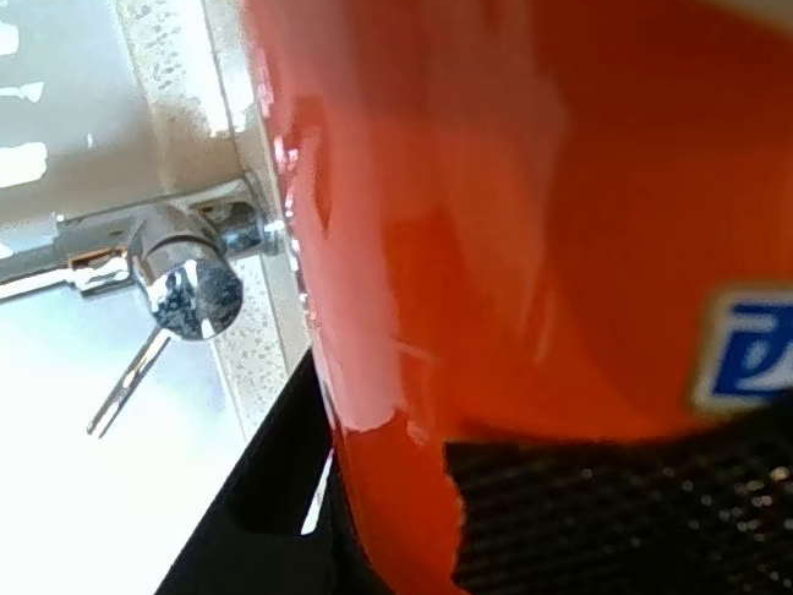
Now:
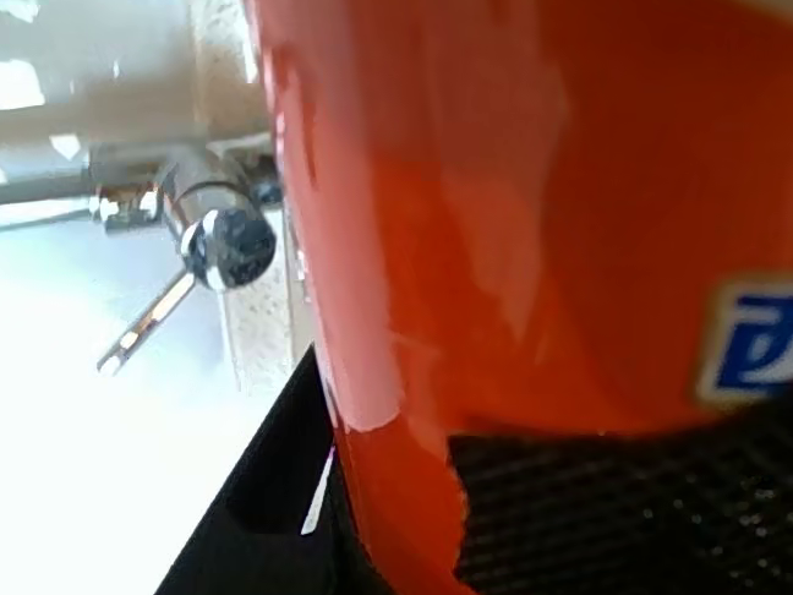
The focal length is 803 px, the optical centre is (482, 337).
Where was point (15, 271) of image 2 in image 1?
[9, 347]
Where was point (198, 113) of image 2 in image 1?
[162, 172]
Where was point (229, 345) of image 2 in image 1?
[228, 394]
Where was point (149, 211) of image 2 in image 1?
[121, 271]
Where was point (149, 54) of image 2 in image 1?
[113, 123]
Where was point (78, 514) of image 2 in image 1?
[106, 576]
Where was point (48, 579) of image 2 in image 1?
out of view
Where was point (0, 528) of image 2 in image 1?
out of view
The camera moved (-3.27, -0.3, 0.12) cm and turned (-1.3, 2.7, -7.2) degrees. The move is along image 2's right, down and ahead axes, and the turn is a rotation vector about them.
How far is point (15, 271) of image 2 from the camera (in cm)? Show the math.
Match in image 1: (9, 347)
Lens distortion: small
Corrected for the turn = (9, 347) rotated by (1.3, -2.7, 7.2) degrees = (-40, 265)
Parallax in x = -40 − 15 = -55 px
Pixels from centre = -40 − 482 = -522 px
Depth = (focal length × move right − pixels from centre × move ahead) ÷ parallax = (803 × (-3.27) − (-522) × 0.12) ÷ (-55) = (-2625.81 − (-62.64)) ÷ (-55) = -2563.17 ÷ (-55) = 46.6 cm
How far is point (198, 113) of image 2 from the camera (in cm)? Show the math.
Match in image 1: (162, 172)
Lens distortion: small
Corrected for the turn = (162, 172) rotated by (1.3, -2.7, 7.2) degrees = (141, 107)
Parallax in x = 141 − 198 = -57 px
Pixels from centre = 141 − 482 = -341 px
Depth = (focal length × move right − pixels from centre × move ahead) ÷ parallax = (803 × (-3.27) − (-341) × 0.12) ÷ (-57) = (-2625.81 − (-40.92)) ÷ (-57) = -2584.89 ÷ (-57) = 45.3 cm
